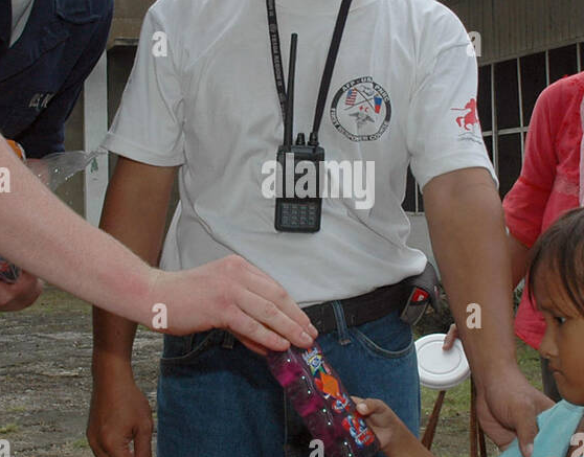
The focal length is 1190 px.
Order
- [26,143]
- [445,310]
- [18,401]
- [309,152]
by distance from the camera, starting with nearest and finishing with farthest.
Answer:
[309,152], [26,143], [18,401], [445,310]

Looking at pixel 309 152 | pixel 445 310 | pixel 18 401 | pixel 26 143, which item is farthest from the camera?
pixel 445 310

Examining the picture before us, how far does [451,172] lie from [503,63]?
34.7 ft

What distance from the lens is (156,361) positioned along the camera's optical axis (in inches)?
358

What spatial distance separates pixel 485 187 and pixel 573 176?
1573 millimetres

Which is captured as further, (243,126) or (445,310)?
(445,310)

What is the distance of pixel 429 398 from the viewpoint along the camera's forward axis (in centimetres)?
740

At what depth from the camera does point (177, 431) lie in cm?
231

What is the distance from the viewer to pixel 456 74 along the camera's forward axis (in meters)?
2.38

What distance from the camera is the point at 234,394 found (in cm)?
227

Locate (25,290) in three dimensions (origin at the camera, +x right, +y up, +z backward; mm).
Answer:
(-523, -121, -2350)

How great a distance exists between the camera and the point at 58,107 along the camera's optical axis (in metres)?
2.72

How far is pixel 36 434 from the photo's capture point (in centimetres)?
672

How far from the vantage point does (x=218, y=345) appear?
2275 millimetres

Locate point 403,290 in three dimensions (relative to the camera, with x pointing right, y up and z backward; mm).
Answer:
(226, -125, -2400)

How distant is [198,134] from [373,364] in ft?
1.87

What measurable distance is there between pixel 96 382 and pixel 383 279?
0.62m

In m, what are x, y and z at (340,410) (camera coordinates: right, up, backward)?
(0.08, -0.29, -1.88)

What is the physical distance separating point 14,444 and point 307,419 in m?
4.91

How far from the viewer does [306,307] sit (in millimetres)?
2283

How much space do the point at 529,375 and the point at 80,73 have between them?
6.41 metres

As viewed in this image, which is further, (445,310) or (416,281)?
(445,310)

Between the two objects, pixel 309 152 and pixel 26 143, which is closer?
pixel 309 152
